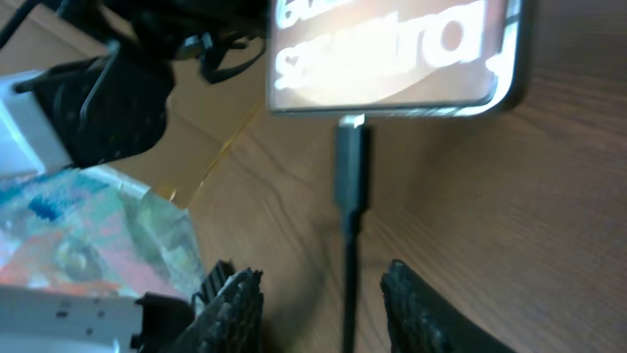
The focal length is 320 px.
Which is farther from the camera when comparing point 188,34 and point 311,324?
point 311,324

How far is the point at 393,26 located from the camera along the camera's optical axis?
66mm

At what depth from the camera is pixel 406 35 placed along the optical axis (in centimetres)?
6.4

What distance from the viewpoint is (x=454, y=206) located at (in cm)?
32.7

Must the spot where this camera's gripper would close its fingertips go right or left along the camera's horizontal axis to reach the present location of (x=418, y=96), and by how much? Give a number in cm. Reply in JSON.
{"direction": "right", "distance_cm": 2.2}

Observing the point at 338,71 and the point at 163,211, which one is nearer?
the point at 338,71

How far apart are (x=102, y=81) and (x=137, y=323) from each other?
23.6 cm

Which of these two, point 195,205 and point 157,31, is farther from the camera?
point 195,205

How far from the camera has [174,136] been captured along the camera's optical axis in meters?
0.80

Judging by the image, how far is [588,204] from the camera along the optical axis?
248 mm

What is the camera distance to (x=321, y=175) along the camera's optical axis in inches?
19.96

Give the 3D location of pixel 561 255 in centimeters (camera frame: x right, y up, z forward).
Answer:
(19.5, -6.2, 24.4)

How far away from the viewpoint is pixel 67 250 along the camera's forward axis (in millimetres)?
785

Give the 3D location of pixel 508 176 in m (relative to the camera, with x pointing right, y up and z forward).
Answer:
(0.191, -0.002, 0.303)

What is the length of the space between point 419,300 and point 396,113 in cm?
4.1

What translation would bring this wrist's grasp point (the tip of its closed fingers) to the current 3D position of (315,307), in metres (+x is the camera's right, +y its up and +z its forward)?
(0.007, -0.126, 0.291)

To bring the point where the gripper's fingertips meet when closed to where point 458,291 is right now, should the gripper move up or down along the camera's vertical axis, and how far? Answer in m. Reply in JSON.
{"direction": "down", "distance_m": 0.069}

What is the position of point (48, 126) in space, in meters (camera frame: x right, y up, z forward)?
(-0.147, 0.027, 0.176)

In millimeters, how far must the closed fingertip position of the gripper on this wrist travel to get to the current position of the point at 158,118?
156

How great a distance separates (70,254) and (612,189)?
1.02m

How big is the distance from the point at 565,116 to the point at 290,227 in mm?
364

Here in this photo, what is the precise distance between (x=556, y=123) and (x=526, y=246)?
0.410 ft

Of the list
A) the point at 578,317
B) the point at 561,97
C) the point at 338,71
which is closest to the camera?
the point at 338,71

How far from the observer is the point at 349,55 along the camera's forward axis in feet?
0.25

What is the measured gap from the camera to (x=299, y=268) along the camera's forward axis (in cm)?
43.8

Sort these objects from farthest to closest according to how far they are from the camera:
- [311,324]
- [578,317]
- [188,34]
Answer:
[311,324], [578,317], [188,34]

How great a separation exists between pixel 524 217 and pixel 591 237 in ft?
0.15
